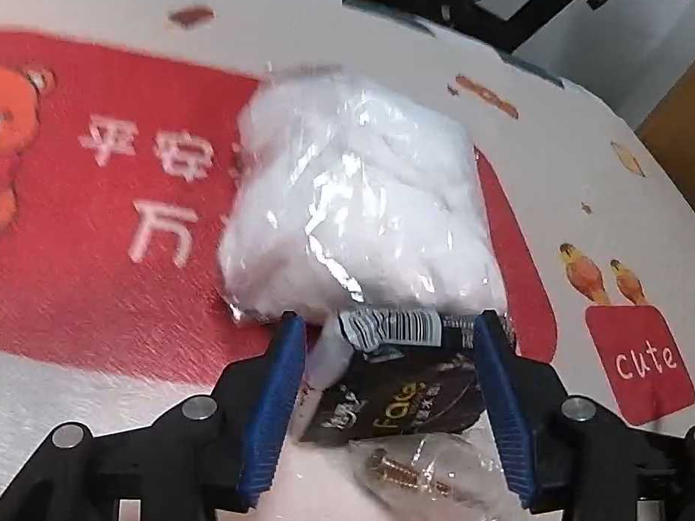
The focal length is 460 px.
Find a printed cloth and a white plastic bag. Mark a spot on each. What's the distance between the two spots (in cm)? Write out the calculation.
Printed cloth: at (16, 416), depth ≈ 9.3 cm
White plastic bag: at (360, 199), depth ≈ 14.7 cm
Difference across the image ≈ 12.2 cm
Depth difference = 14.7 - 9.3 = 5.4 cm
Distance = √(difference across the image² + depth difference²) = √(12.2² + 5.4²) = 13.3 cm
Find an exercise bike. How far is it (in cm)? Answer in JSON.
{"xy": [550, 0], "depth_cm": 81.9}
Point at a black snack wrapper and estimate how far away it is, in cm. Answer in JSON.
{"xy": [402, 398], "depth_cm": 12.8}
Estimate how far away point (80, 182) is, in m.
0.16
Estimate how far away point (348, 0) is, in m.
0.39
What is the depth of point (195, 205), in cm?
17.8
